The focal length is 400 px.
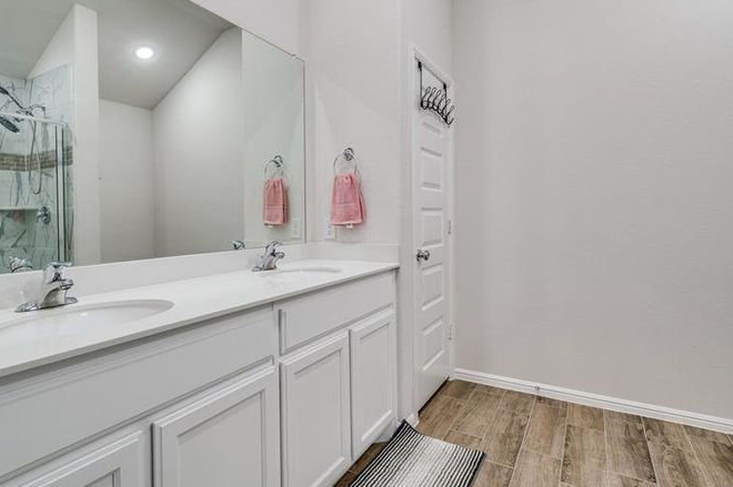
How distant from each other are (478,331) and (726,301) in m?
1.30

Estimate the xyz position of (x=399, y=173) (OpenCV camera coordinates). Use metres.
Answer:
(0.17, -0.37, 2.07)

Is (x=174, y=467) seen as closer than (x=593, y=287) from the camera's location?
Yes

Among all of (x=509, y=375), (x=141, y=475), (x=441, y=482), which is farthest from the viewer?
(x=509, y=375)

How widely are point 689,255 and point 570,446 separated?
3.90ft

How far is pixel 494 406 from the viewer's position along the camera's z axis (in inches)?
96.5

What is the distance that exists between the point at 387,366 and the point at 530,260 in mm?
1207

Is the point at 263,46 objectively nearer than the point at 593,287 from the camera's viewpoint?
Yes

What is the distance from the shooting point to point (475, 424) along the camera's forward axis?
7.39 ft

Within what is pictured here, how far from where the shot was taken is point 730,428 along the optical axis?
2168 mm

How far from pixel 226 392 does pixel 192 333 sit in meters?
0.21

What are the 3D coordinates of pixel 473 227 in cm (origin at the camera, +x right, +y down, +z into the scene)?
(72, -12, 272)

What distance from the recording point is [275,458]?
1.29 metres

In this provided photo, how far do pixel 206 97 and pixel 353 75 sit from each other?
817 millimetres

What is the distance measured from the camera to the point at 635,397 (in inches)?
93.2

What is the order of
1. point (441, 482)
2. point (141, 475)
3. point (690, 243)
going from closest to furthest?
point (141, 475) < point (441, 482) < point (690, 243)

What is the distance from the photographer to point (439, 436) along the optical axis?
2128 millimetres

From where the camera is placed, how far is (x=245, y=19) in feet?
6.12

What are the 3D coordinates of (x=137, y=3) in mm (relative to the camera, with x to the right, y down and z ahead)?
(-867, -908, 1428)

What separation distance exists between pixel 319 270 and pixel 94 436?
1253mm

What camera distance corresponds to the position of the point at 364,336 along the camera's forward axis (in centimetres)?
180

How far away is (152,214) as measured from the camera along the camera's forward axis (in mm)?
1528
